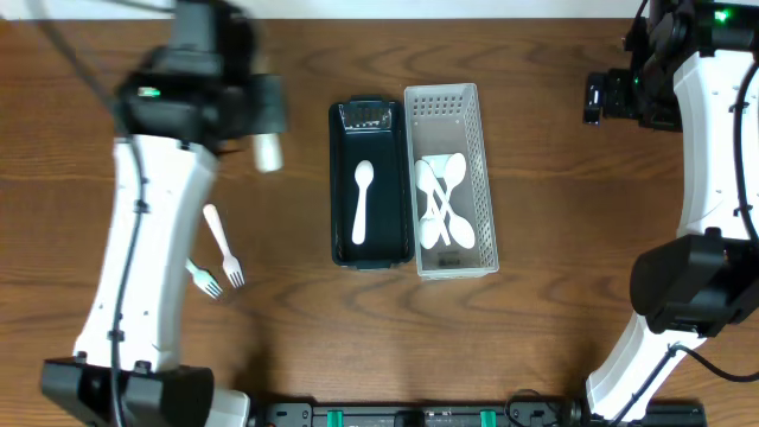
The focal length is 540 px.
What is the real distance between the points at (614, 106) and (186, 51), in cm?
51.4
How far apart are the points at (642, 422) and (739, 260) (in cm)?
26.7
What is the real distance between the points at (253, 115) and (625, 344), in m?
0.488
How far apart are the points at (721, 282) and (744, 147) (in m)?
0.126
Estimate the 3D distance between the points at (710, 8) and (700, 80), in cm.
7.4
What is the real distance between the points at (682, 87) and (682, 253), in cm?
17.3
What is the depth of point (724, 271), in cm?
51.0
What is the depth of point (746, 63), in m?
0.496
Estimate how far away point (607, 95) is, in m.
0.692
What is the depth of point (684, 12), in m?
0.527
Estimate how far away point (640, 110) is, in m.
0.674
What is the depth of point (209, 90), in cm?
44.8
